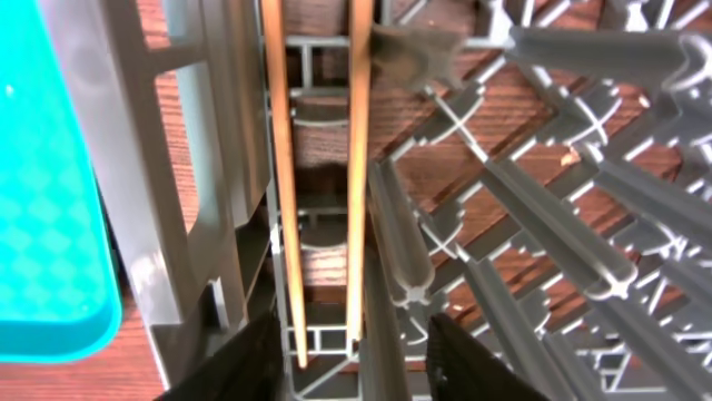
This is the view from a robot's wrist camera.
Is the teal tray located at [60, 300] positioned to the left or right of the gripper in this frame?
The teal tray located at [60, 300] is positioned to the gripper's left.
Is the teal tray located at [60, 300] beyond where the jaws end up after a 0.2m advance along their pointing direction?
No.
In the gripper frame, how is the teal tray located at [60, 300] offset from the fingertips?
The TCP reaches the teal tray located at [60, 300] after a tool-frame translation of 0.163m left, 0.062m down and 0.084m forward.
